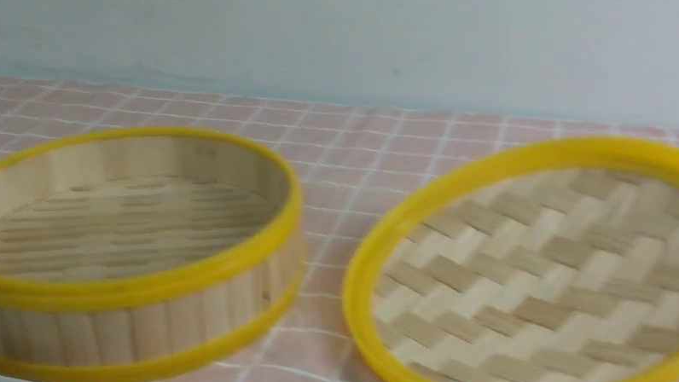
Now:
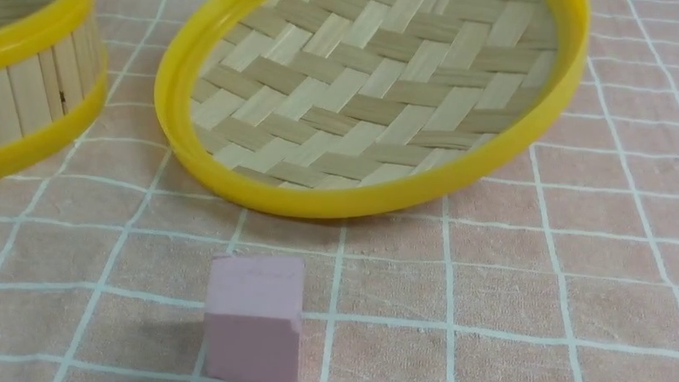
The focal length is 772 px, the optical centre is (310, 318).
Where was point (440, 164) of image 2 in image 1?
[603, 377]
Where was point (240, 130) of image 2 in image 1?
[416, 325]
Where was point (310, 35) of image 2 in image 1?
[486, 237]
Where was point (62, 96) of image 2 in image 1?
[266, 295]
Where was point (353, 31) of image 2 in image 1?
[528, 235]
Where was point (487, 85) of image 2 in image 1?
[657, 301]
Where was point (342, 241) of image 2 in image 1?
out of view
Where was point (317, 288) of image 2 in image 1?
out of view
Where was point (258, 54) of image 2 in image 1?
[437, 253]
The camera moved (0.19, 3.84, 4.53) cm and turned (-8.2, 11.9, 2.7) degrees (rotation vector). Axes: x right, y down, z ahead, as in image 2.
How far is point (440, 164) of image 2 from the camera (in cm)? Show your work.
Match in image 1: (603, 377)
Lens distortion: small
Corrected for the turn = (603, 377) rotated by (8.2, -11.9, -2.7) degrees = (430, 256)
Shift in y = 256 - 164 = 92 px
Pixels from centre = 256 - 318 = -62 px
Depth = (focal length * move down - pixels from centre * move ahead) / shift = (772 * 3.84 - (-62) * 4.53) / 92 = (2964.48 - (-280.86)) / 92 = 3245.34 / 92 = 35.3 cm
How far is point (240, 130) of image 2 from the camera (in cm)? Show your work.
Match in image 1: (416, 325)
Lens distortion: small
Corrected for the turn = (416, 325) rotated by (8.2, -11.9, -2.7) degrees = (253, 213)
Shift in y = 213 - 130 = 83 px
Pixels from centre = 213 - 318 = -105 px
Depth = (focal length * move down - pixels from centre * move ahead) / shift = (772 * 3.84 - (-105) * 4.53) / 83 = (2964.48 - (-475.65)) / 83 = 3440.13 / 83 = 41.4 cm
